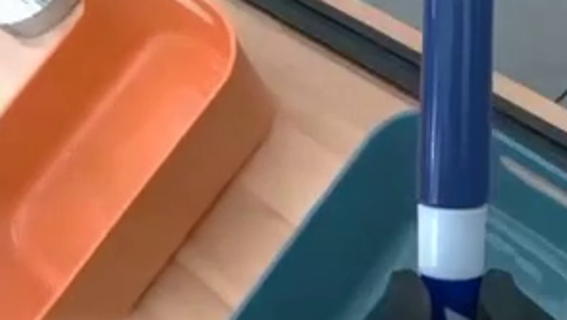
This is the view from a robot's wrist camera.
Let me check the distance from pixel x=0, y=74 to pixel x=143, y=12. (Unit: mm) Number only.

146

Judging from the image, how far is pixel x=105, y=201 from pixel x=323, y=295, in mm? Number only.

177

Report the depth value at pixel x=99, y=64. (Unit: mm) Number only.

438

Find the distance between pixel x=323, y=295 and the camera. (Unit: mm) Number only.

314

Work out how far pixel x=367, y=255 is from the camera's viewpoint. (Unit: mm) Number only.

324

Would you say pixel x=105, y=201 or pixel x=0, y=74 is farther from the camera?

pixel x=0, y=74

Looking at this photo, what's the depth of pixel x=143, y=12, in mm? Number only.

427

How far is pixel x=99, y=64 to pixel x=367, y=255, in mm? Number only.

227

